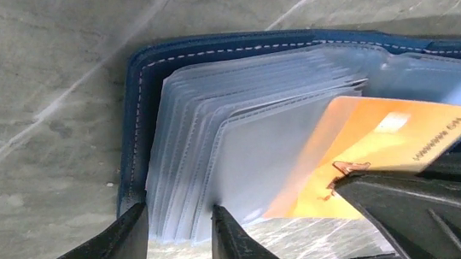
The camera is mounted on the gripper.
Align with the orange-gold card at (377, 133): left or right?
Relative to my fingers, the orange-gold card at (377, 133) is on my right.
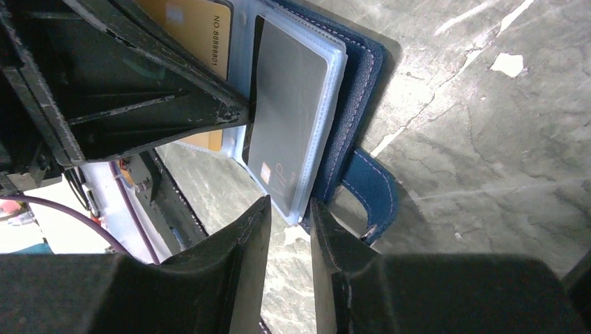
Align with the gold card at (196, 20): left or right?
Relative to my fingers, the gold card at (196, 20) is on my left.
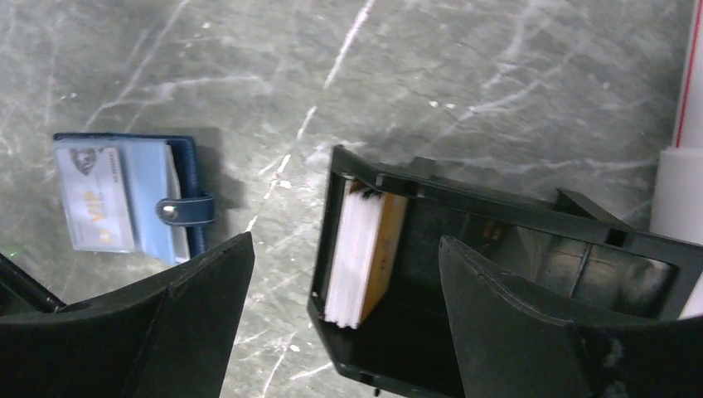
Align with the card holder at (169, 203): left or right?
Relative to my fingers, the card holder at (169, 203) is on my left.
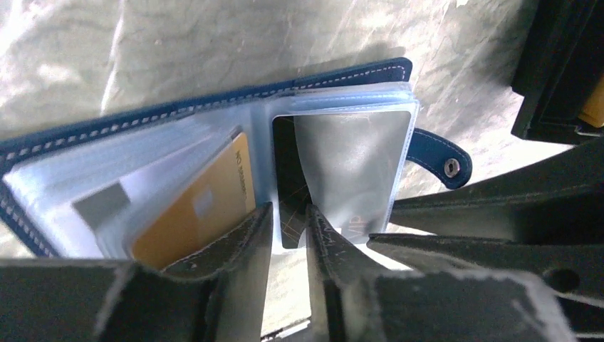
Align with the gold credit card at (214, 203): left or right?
Relative to my fingers, the gold credit card at (214, 203) is on my left.
